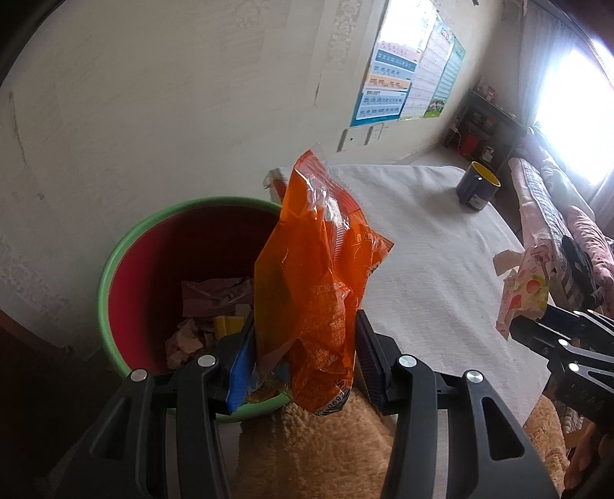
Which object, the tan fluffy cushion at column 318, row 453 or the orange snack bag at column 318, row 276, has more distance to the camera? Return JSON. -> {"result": "tan fluffy cushion"}
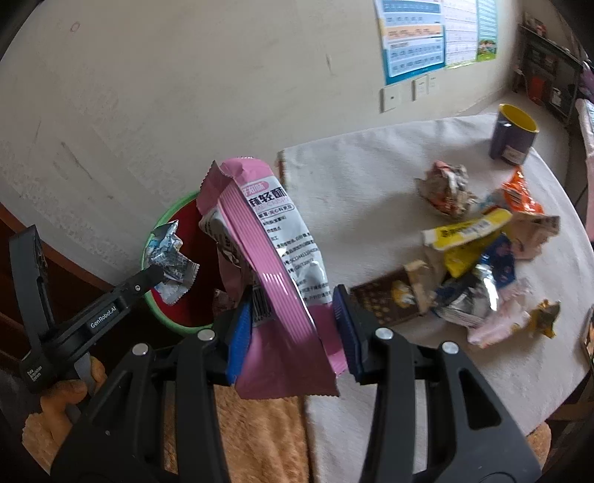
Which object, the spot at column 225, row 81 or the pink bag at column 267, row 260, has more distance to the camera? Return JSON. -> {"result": "spot at column 225, row 81"}
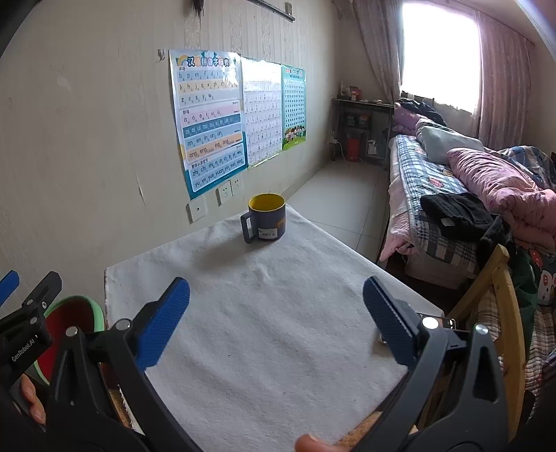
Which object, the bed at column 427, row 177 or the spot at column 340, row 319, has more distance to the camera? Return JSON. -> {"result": "bed at column 427, row 177"}
